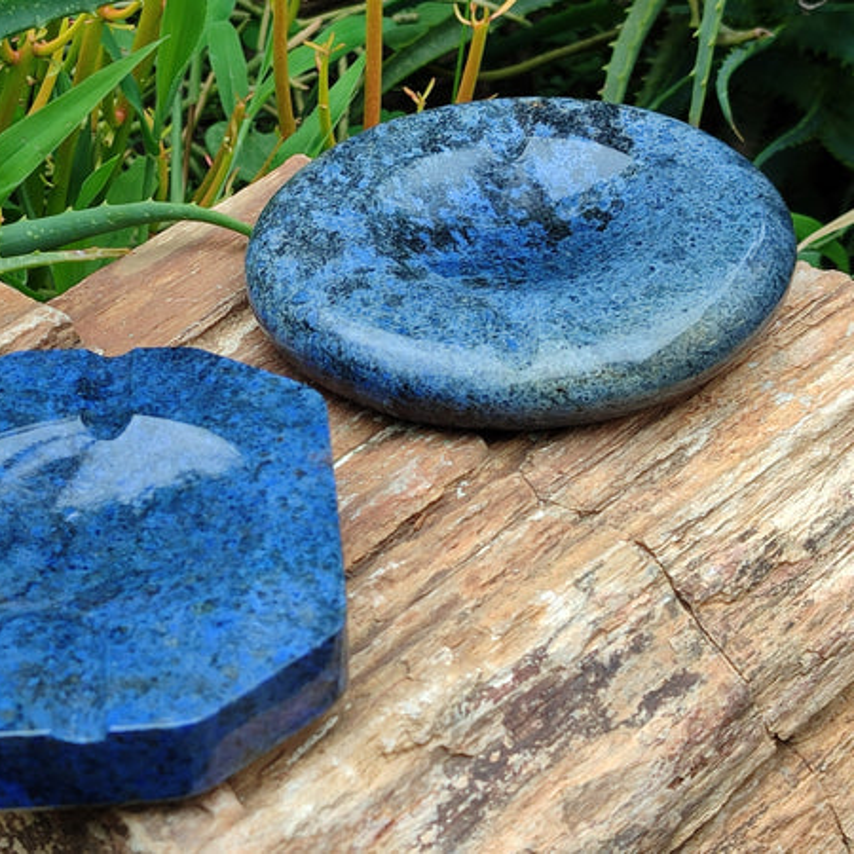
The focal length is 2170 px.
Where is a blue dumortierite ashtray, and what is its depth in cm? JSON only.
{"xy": [520, 262], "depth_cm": 54.2}
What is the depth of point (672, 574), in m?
0.48
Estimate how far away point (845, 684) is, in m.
0.49
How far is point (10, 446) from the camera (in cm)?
47.4
